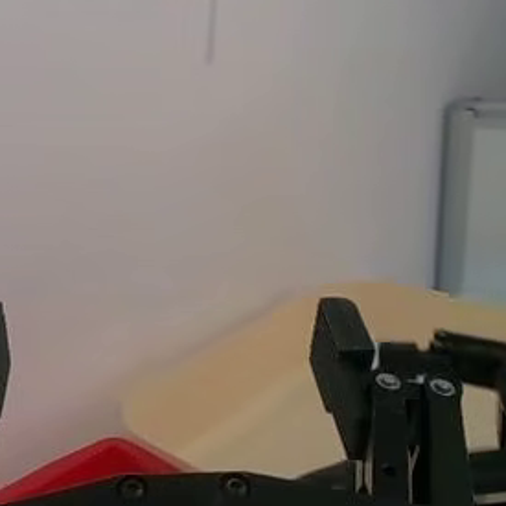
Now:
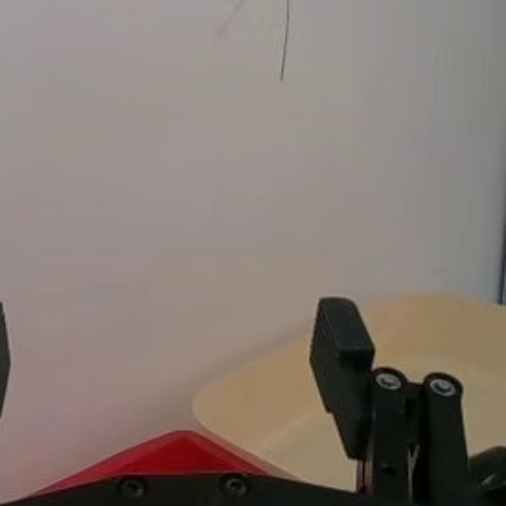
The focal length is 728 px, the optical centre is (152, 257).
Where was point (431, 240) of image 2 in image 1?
[367, 226]
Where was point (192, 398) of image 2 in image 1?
[121, 401]
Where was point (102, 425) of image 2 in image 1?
[28, 438]
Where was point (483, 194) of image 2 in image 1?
[417, 178]
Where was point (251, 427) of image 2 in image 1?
[188, 429]
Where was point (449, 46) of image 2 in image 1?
[380, 28]
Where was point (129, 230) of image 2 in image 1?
[49, 229]
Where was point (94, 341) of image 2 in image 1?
hidden
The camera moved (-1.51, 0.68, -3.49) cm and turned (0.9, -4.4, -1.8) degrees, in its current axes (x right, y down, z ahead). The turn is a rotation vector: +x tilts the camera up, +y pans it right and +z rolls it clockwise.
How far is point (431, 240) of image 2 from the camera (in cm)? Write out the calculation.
Same point in image 1: (367, 226)
Lens distortion: small
Without the rotation = (367, 226) rotated by (-0.9, 4.4, 1.8) degrees = (430, 245)
Disparity in y = 245 − 240 = 5 px, too small to triangulate
Estimated depth ≈ 86.4 cm
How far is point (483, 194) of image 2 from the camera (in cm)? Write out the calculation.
Same point in image 1: (417, 178)
Lens distortion: small
Without the rotation = (417, 178) rotated by (-0.9, 4.4, 1.8) degrees = (484, 197)
Disparity in y = 197 − 194 = 3 px, too small to triangulate
Estimated depth ≈ 92.3 cm
